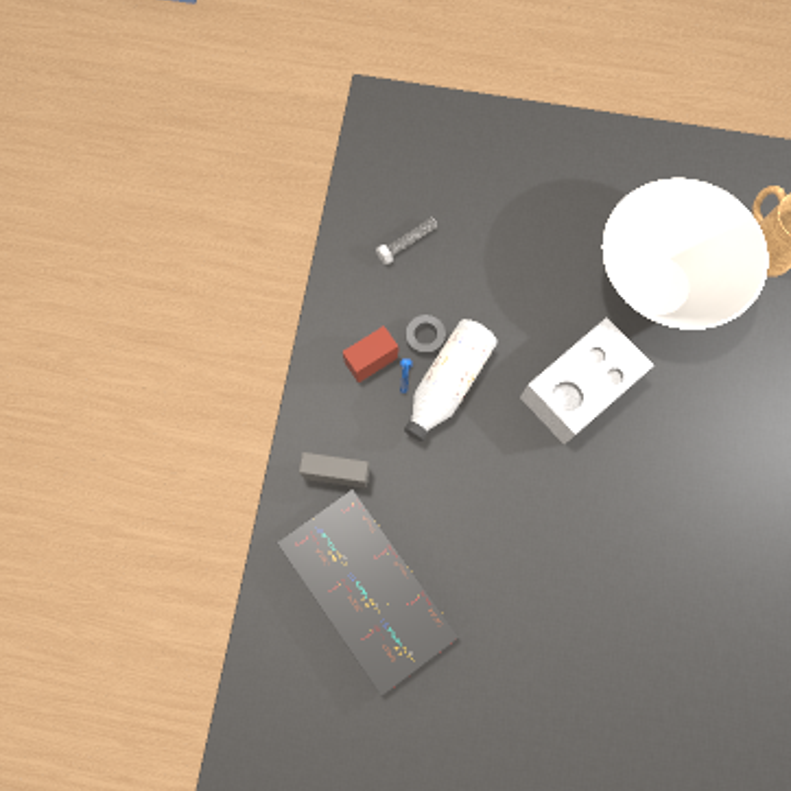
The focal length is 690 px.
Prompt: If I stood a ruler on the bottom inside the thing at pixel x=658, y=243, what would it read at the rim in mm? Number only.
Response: 94

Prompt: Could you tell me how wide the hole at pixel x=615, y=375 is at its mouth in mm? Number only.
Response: 22

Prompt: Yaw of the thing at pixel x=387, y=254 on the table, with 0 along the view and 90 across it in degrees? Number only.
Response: 54

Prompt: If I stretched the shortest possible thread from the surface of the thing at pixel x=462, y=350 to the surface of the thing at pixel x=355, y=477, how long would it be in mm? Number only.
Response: 65

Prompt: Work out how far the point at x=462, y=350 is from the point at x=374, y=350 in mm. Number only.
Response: 114

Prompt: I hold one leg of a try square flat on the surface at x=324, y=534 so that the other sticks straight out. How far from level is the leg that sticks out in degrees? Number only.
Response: 90

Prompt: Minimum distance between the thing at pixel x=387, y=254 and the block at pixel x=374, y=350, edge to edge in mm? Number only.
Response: 106

